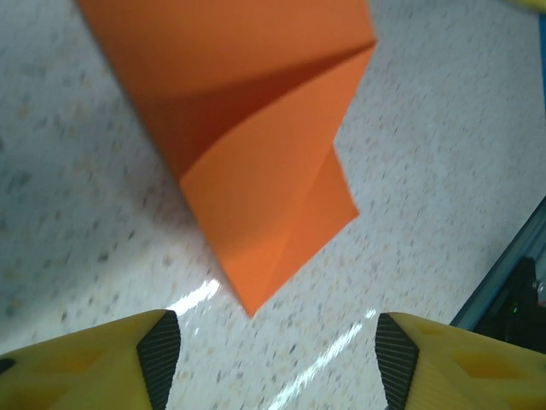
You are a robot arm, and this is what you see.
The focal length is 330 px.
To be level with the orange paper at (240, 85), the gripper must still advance 66 mm.
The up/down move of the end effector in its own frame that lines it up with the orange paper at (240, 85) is 56 mm up.
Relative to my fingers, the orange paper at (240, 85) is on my left.
